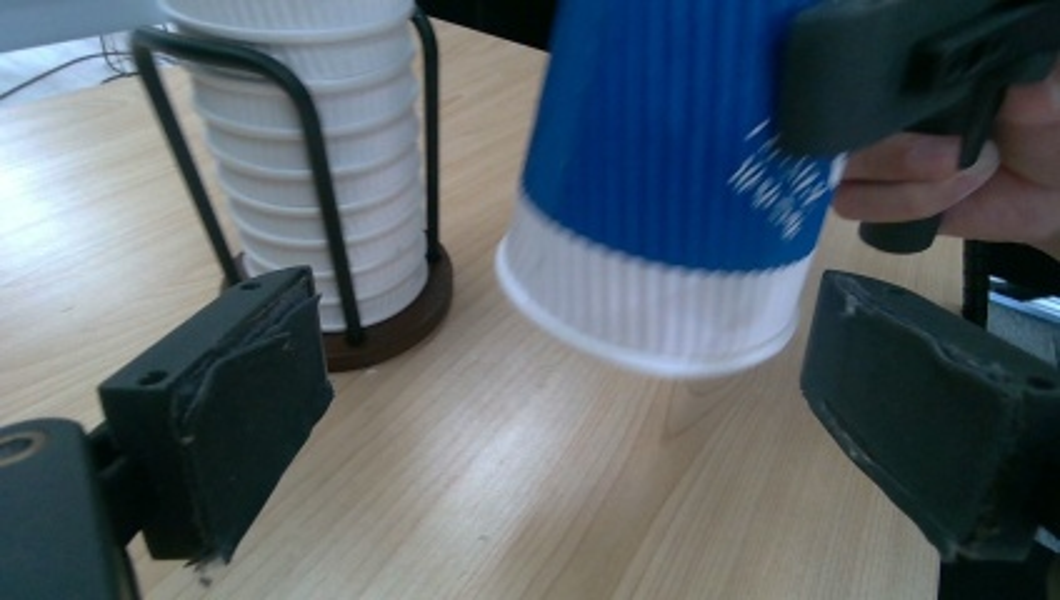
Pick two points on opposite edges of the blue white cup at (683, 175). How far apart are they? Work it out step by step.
Physical span ≈ 5.9 cm
Opposite edges: (532, 137), (825, 211)
Span in the image = √((825 − 532)² + (211 − 137)²) = 302 px
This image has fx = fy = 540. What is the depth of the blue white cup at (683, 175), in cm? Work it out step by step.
Depth = focal length × physical span ÷ span in the image = 540 × 5.9 ÷ 302 = 10.5 cm
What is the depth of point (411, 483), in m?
0.20
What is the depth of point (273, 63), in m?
0.15
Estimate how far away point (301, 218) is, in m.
0.19
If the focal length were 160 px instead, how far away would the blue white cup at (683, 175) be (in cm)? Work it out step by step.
Depth = focal length × physical span ÷ span in the image = 160 × 5.9 ÷ 302 = 3.1 cm
